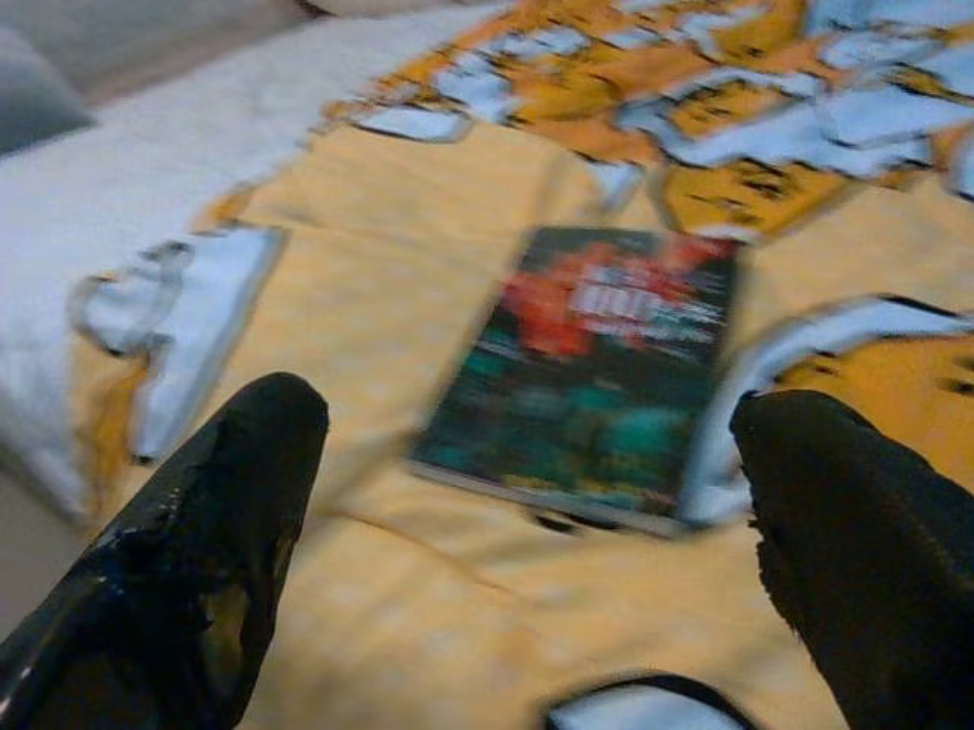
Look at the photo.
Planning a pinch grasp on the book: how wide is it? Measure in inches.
Roughly 5.3 inches
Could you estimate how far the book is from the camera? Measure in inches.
Roughly 12.8 inches
